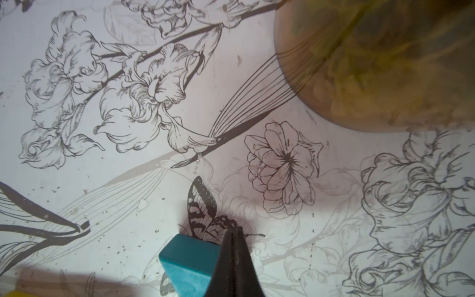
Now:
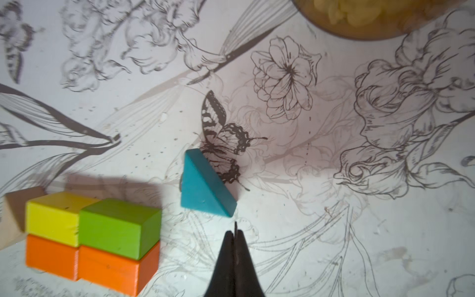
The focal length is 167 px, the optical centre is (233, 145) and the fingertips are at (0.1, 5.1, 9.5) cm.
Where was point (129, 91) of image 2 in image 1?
[102, 171]
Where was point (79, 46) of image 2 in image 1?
[44, 116]
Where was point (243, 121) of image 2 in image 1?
[236, 214]
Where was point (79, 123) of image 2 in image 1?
[39, 206]
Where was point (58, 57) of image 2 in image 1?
[18, 126]
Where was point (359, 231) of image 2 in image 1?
out of view
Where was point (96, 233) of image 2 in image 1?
out of view
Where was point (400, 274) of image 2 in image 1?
out of view
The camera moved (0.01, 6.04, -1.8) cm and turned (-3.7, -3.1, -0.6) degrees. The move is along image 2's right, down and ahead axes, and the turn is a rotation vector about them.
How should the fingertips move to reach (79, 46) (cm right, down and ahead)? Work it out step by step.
In image 1: (44, 116)
Lens distortion: small, but non-square pixels can throw off triangulation
Estimated depth ≈ 17.4 cm
Right of the camera ≈ -16.1 cm
Down from the camera ≈ -9.6 cm
Offset = (right, down, depth) - fingertips = (-16.1, -9.6, 17.4) - (0.1, 5.1, 9.5) = (-16.2, -14.7, 7.9) cm
Between the fingers? no
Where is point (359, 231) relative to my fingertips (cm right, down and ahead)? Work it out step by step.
In image 1: out of view, so can't triangulate
Estimated depth ≈ 13.5 cm
Right of the camera ≈ 10.2 cm
Down from the camera ≈ 6.5 cm
Offset = (right, down, depth) - fingertips = (10.2, 6.5, 13.5) - (0.1, 5.1, 9.5) = (10.1, 1.4, 4.0) cm
Between the fingers? no
